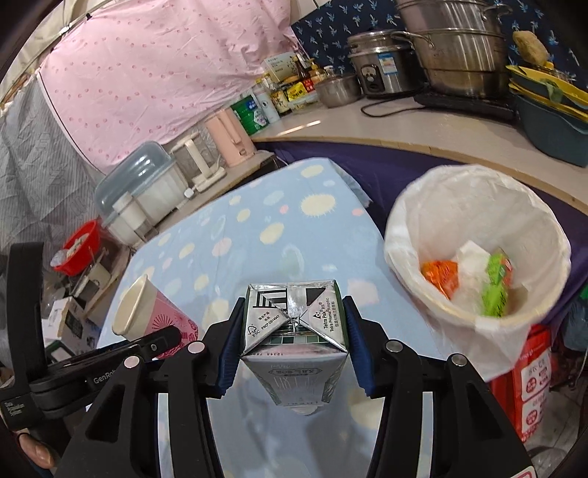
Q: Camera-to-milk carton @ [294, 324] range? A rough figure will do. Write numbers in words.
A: Ten centimetres
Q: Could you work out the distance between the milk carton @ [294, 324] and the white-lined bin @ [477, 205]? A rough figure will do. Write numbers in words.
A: Thirty-six centimetres
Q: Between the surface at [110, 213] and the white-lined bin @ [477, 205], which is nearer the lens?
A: The white-lined bin @ [477, 205]
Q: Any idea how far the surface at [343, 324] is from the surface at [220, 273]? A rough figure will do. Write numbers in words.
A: Thirty-one centimetres
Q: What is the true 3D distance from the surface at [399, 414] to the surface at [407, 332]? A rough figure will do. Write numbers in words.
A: Eighteen centimetres
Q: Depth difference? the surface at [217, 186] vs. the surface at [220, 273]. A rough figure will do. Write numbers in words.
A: Forty-four centimetres
